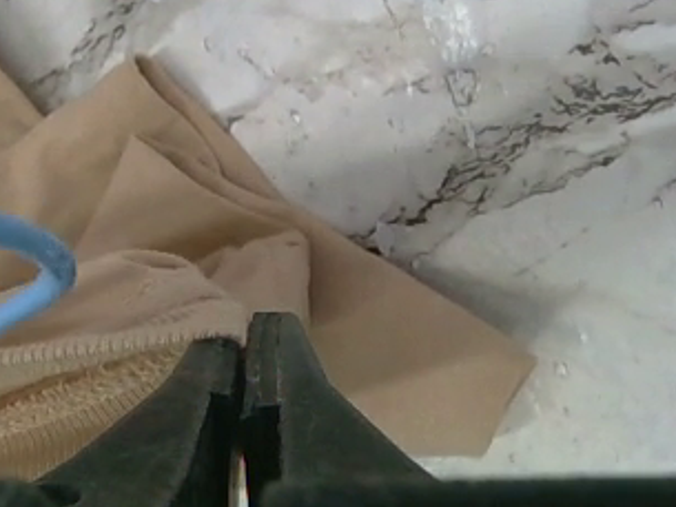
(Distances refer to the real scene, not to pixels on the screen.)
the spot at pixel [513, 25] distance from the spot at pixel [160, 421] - 14.3 cm
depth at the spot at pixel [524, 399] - 22.7 cm
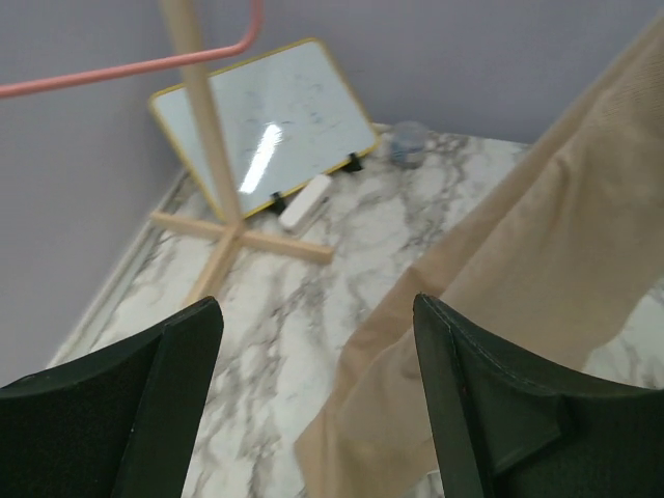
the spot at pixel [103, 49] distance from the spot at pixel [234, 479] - 50.1 cm
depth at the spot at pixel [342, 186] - 65.3 cm
